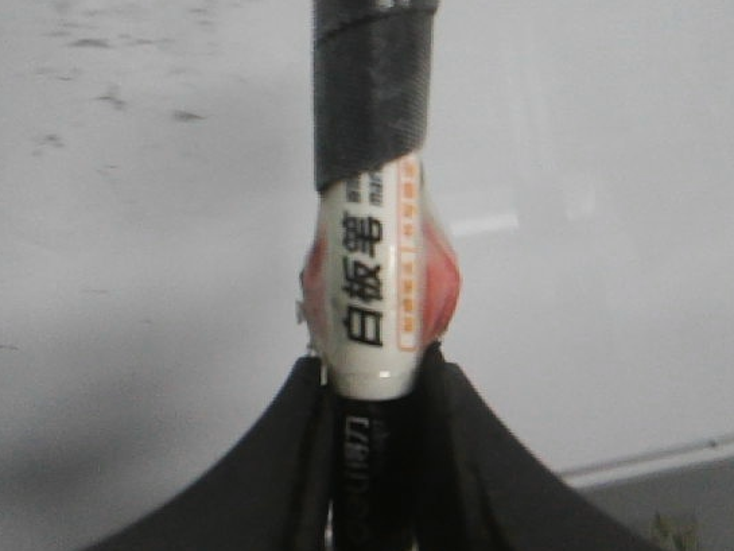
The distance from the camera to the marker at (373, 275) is 10 cm.
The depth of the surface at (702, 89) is 23 cm.
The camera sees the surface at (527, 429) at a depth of 33 cm.
